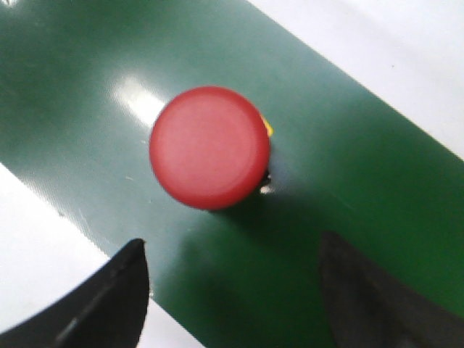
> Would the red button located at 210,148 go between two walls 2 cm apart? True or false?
False
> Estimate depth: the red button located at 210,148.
That's 0.101 m.
